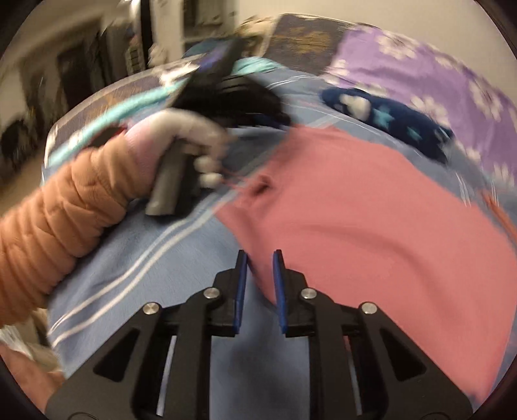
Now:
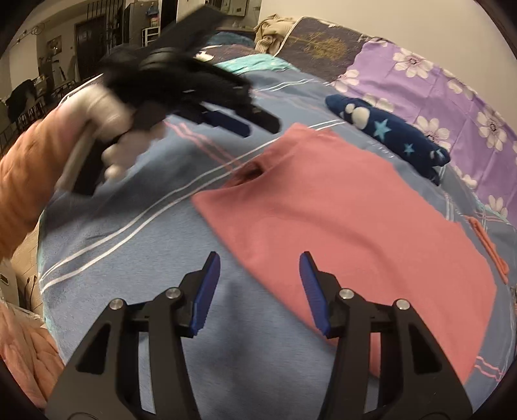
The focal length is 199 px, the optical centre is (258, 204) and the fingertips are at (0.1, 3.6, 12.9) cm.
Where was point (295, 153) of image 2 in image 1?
[303, 156]
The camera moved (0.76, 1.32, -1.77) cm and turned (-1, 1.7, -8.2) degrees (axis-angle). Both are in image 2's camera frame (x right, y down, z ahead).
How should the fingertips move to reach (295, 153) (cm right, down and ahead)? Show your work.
In image 1: (303, 156)
Lens distortion: small
With the camera's turn undone = (303, 156) rotated by (1, -1.7, 8.2) degrees = (304, 159)
Shift in x = 304 - 295 = 9 px, too small to triangulate
Estimated depth ≈ 24.4 cm
Right of the camera ≈ 4.7 cm
Down from the camera ≈ -6.5 cm
Offset = (right, down, depth) - fingertips = (4.7, -6.5, 24.4) - (0.1, 3.6, 12.9) = (4.6, -10.1, 11.5) cm
Between the fingers? no
